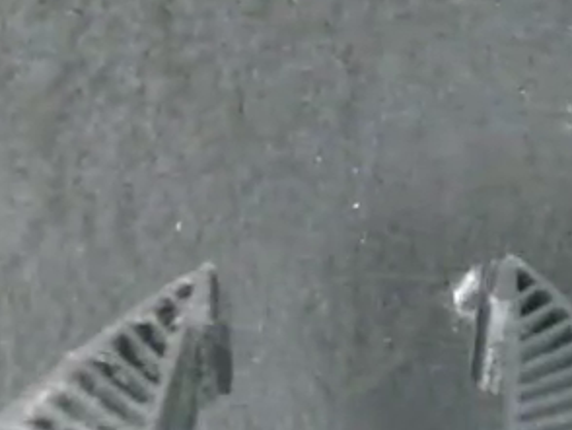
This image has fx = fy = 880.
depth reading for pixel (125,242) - 16 centimeters
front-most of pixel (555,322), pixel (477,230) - pixel (555,322)
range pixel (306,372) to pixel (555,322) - 5 centimeters
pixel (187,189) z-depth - 16 centimeters
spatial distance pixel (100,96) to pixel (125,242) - 3 centimeters
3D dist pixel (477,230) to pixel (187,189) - 5 centimeters
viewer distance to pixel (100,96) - 17 centimeters
